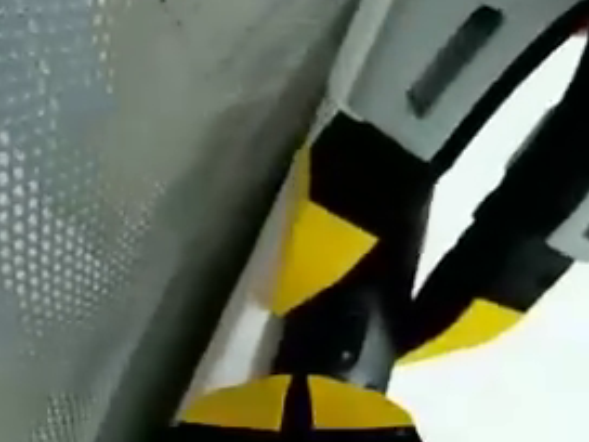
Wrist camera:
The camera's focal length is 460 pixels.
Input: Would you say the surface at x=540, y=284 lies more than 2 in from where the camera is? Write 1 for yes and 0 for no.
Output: 1
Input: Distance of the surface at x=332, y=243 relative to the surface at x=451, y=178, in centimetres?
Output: 9.1
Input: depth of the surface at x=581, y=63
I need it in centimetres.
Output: 10.2
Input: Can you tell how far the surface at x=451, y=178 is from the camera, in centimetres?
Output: 18.4
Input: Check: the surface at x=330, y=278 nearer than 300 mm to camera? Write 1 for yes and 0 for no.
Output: 1
